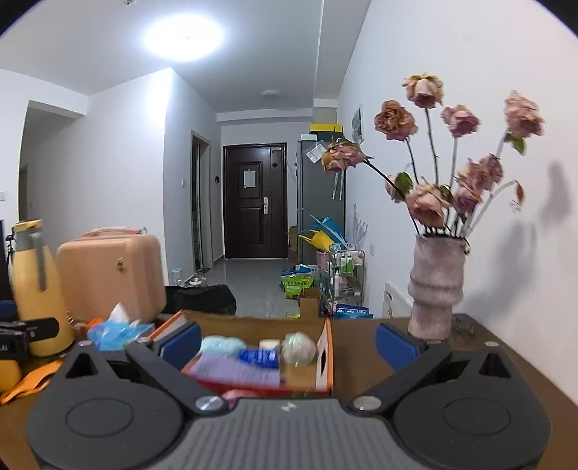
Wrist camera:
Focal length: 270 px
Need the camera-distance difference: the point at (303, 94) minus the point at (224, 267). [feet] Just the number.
-2.9
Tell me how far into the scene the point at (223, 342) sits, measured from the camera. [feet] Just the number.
1.6
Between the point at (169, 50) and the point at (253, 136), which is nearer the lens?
point at (169, 50)
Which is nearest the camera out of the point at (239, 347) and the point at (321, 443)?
point at (321, 443)
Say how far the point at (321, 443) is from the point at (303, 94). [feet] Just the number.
13.9
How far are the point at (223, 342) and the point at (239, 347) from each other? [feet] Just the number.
0.1
